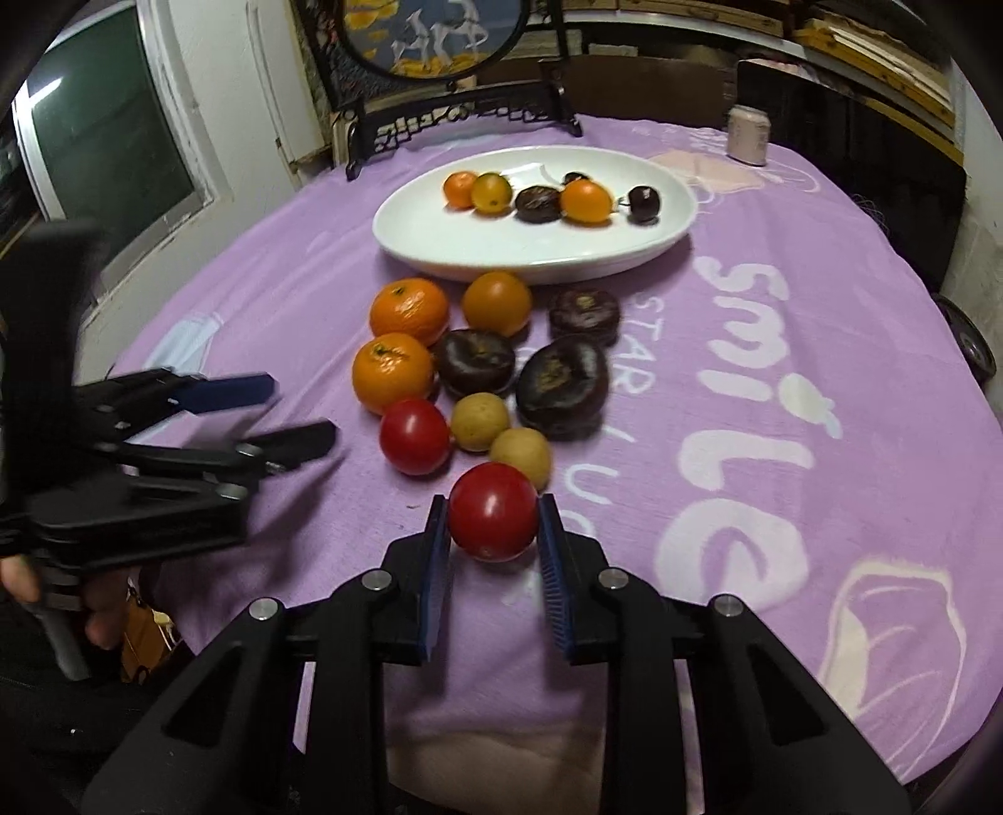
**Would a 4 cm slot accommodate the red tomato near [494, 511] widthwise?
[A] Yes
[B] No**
[A] Yes

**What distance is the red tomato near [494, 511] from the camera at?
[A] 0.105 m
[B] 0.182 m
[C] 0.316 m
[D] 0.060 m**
[A] 0.105 m

